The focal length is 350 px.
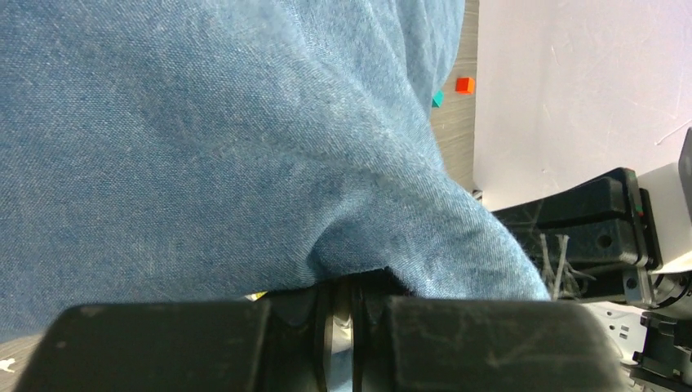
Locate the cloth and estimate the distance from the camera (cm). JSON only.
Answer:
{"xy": [244, 147], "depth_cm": 7.9}

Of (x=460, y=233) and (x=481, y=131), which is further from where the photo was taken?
(x=481, y=131)

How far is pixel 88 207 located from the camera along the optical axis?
7.7 centimetres

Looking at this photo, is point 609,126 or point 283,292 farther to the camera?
point 609,126

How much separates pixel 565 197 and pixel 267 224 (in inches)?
8.12

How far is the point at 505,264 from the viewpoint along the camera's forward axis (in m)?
0.090

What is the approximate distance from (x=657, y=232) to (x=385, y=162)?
200 millimetres

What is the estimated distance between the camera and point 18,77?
0.225ft

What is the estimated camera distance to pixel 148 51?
7.2cm

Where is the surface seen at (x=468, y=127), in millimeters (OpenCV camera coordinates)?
(259, -149, 740)

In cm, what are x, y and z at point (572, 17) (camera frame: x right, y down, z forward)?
(40.0, -31.9, 61.5)

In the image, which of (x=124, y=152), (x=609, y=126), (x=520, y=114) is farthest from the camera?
(x=520, y=114)

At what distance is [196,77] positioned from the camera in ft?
0.243

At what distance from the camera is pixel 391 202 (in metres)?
0.084

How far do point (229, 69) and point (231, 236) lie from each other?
0.037 m

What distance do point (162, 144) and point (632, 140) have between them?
2.520ft

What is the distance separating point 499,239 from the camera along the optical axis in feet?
0.294

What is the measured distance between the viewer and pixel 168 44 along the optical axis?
73mm
